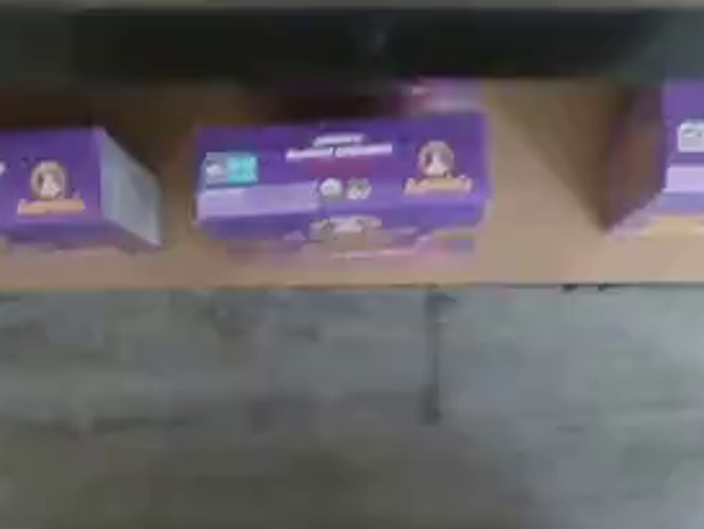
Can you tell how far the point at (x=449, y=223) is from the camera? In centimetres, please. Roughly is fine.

It's about 78 centimetres away.

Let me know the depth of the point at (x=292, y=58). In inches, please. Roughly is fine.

Roughly 13 inches.

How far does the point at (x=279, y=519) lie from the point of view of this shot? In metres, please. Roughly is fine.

That's 0.99 metres.

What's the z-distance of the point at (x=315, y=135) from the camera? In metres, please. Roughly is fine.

Its depth is about 0.73 metres.

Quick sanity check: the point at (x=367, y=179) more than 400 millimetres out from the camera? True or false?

true

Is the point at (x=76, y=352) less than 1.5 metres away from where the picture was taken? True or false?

true

